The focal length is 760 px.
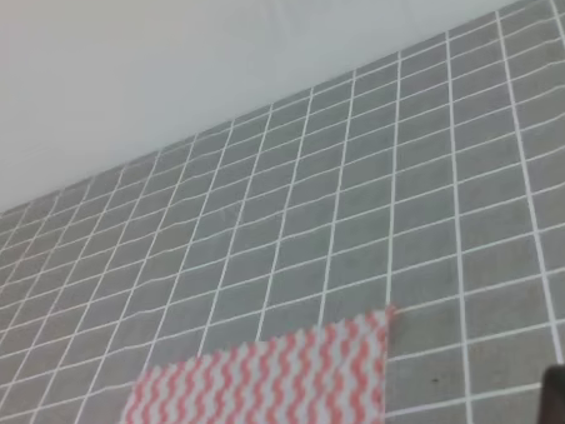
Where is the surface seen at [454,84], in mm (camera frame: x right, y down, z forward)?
(136, -101, 612)

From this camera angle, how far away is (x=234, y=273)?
548 mm

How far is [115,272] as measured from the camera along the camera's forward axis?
632mm

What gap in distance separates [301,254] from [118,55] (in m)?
0.305

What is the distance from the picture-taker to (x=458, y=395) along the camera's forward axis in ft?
1.224

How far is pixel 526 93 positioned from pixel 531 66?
3.6cm

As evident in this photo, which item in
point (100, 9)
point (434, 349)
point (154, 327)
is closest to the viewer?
point (434, 349)

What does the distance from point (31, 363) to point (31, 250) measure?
0.612ft

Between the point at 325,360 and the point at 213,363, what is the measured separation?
0.267ft

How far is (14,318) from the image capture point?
64.9 centimetres

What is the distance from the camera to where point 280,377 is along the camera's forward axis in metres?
0.434

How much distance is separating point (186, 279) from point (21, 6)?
0.305m

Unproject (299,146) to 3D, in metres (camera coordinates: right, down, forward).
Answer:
(0.014, -0.055, 0.652)

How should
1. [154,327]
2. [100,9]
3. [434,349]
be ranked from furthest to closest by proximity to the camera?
1. [100,9]
2. [154,327]
3. [434,349]

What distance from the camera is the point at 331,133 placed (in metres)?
0.645

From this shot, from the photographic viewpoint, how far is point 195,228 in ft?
2.057

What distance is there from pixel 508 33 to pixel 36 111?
0.448m

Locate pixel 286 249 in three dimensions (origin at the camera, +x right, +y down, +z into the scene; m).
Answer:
(0.003, 0.027, 0.540)

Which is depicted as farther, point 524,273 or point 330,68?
point 330,68

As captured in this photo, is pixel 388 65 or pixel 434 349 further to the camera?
pixel 388 65

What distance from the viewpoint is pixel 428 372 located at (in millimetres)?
393

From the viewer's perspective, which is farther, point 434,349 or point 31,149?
point 31,149

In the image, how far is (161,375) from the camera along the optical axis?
486 mm
